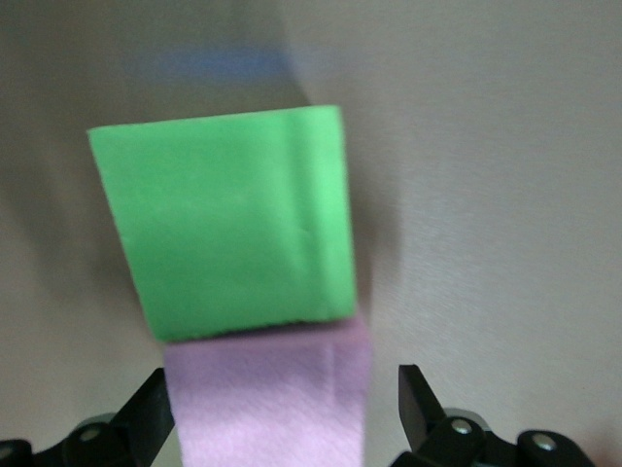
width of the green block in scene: 5.9 cm
